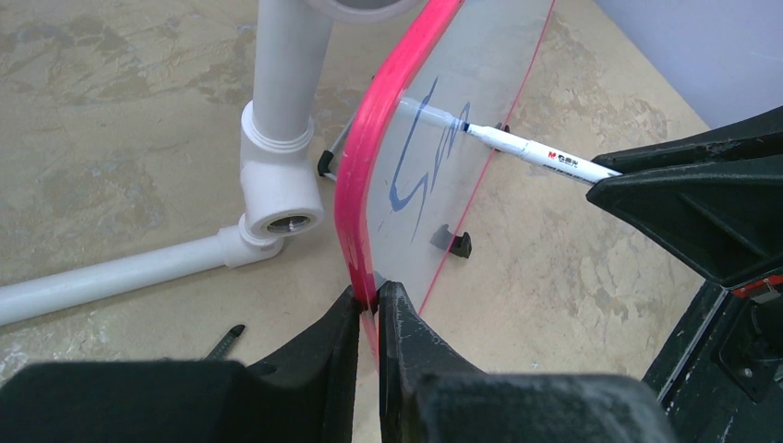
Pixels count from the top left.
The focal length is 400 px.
1. How much more forward travel do the fingers need to be level with the white marker at 572,166?
about 5.8 centimetres
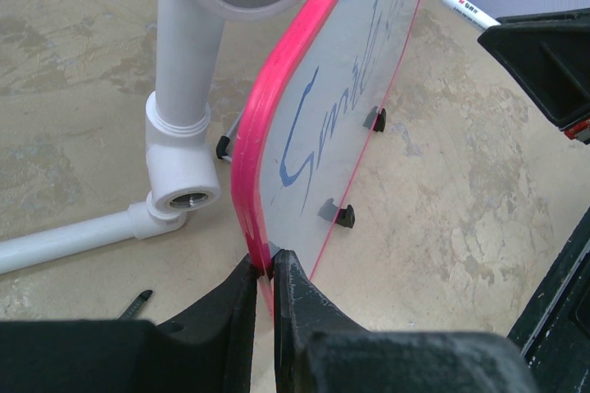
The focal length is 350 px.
2. How much more forward travel do the fingers need to be level with the white marker?
about 17.0 centimetres
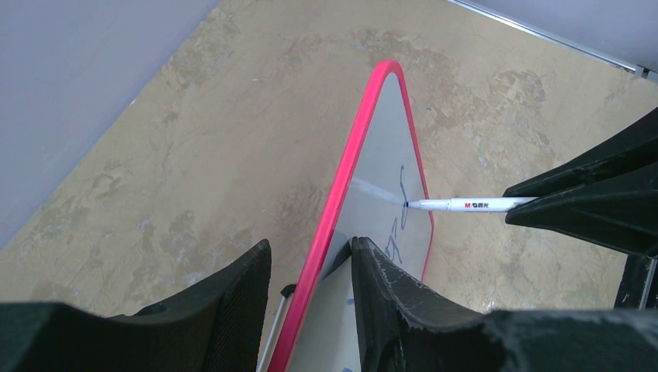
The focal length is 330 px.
3. How much more forward travel do the fingers need to be level with the white marker?
about 6.1 centimetres
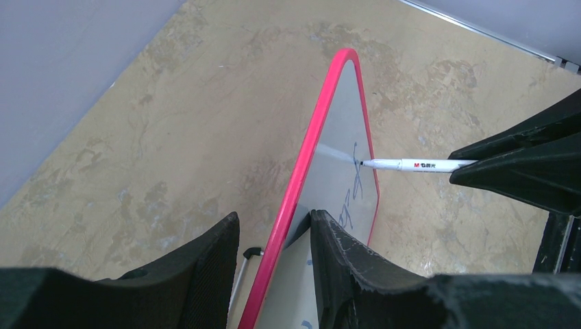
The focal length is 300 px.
4. How much more forward travel do the fingers need to be level with the white marker?
about 6.8 centimetres
